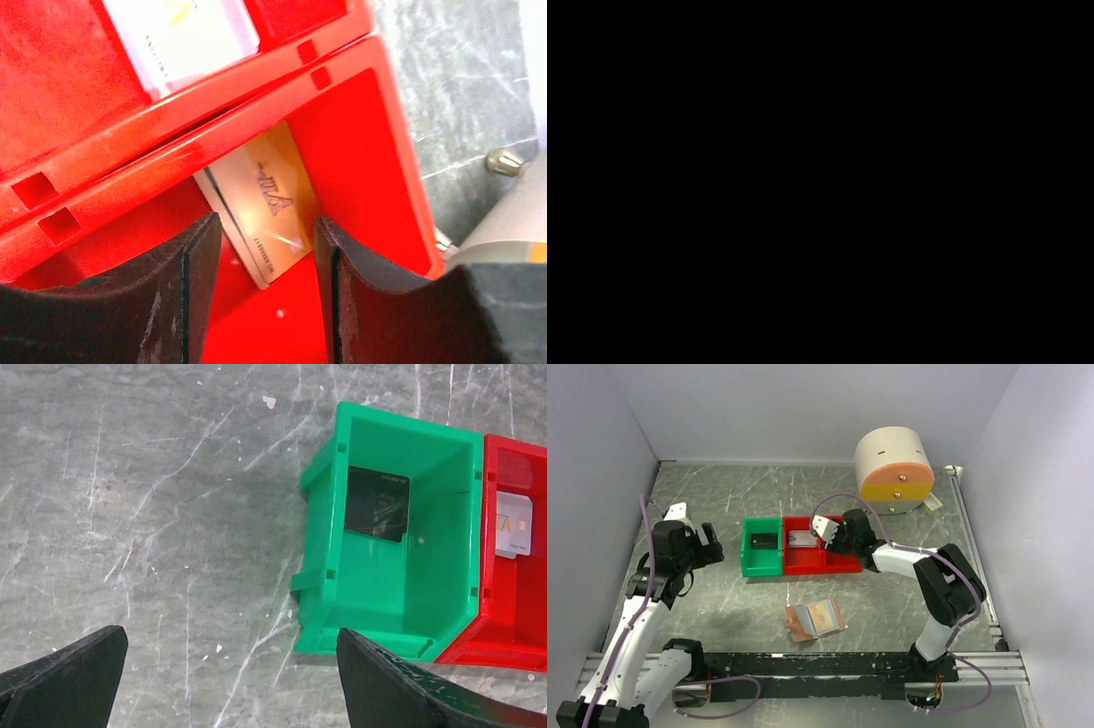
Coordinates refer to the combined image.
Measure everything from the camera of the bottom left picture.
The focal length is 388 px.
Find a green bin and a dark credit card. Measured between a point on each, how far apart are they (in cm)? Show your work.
Green bin: at (356, 617), depth: about 34.2 cm
Dark credit card: at (377, 503), depth: about 34.7 cm
Gap across the image: about 10.4 cm
Depth gap = 34.7 - 34.2 = 0.5 cm
Total distance = sqrt(gap across the image^2 + depth gap^2) = sqrt(10.4^2 + 0.5^2) = 10.4 cm
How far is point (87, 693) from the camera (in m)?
0.113
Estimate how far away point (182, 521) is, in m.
0.321
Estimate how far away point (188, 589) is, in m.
0.317
